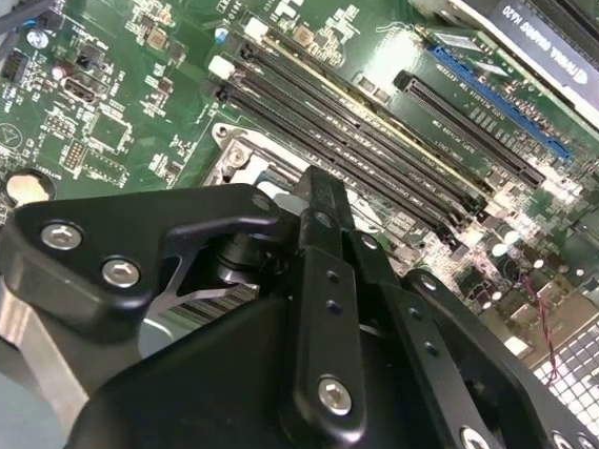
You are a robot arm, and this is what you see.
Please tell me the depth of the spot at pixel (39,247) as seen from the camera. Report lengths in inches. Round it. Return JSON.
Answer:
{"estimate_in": 3}
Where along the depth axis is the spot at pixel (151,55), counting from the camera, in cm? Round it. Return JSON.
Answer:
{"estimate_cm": 18}
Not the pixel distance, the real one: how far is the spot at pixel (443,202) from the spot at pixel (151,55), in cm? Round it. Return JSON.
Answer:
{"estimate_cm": 16}
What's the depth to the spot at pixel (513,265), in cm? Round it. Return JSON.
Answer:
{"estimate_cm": 24}
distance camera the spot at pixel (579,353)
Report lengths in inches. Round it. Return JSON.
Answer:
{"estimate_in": 9}
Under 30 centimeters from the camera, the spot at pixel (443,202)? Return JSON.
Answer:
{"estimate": true}
